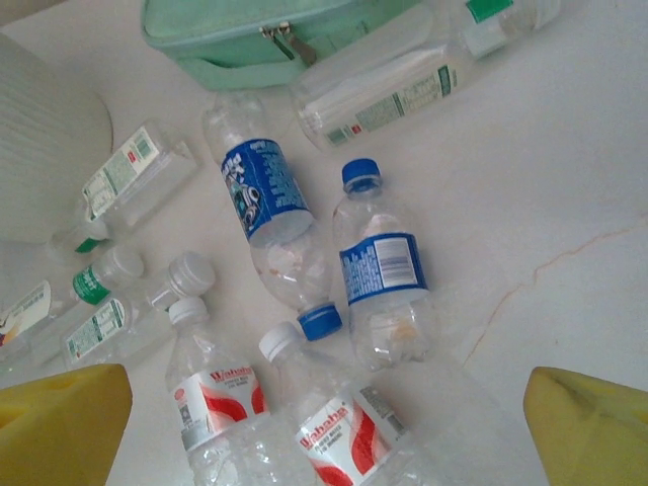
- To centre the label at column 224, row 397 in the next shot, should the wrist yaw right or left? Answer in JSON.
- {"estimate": "left"}
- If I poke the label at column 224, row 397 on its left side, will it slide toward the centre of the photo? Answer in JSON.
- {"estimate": "yes"}
